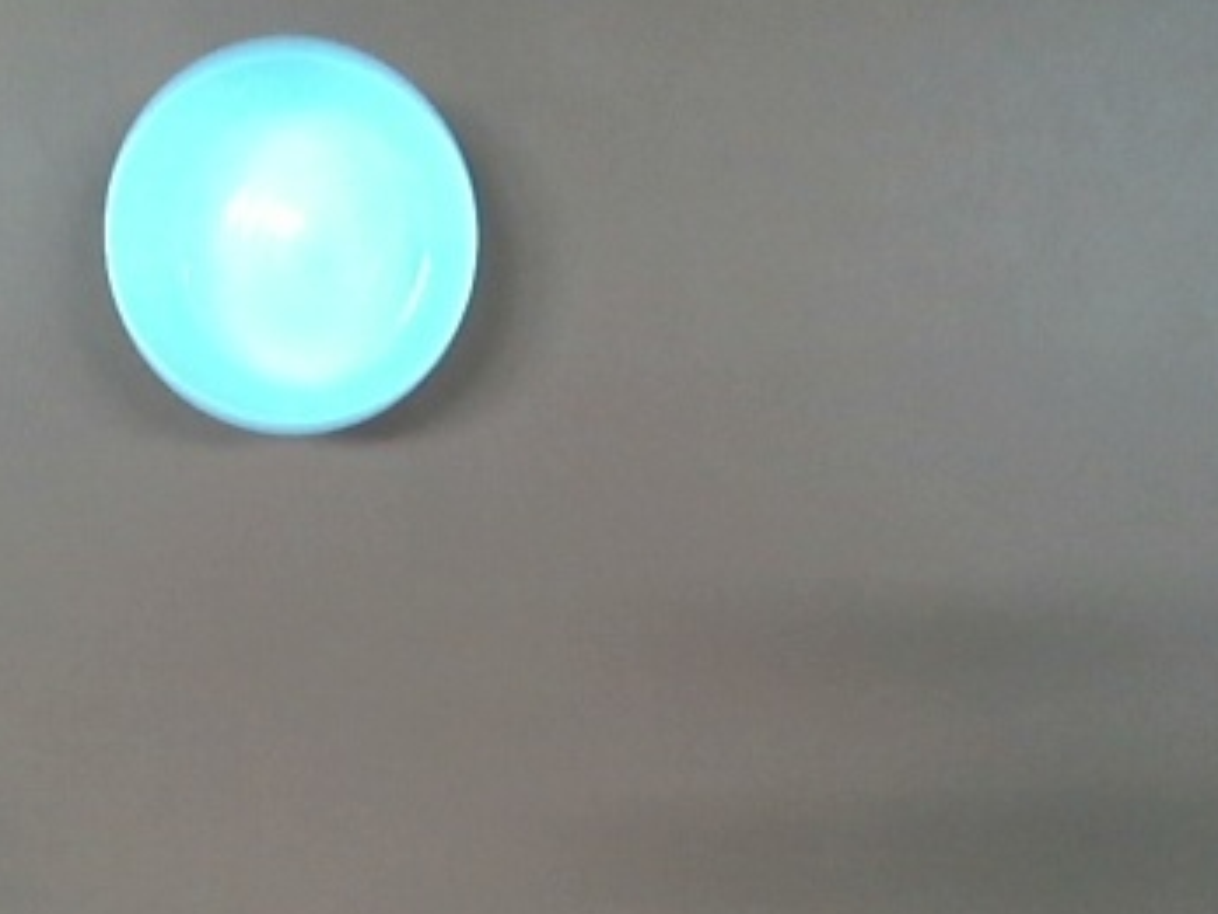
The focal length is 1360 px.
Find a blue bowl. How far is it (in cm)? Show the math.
Pixel: (288, 197)
Endpoints: (292, 40), (292, 432)
Apparent span = 432 - 40 = 392 px
Actual span ≈ 12.2 cm
Depth = focal length * actual span / apparent span = 1360 * 12.2 / 392 = 42.3 cm
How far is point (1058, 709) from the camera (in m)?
0.497
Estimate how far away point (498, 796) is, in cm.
51.1
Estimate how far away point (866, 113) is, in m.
0.454
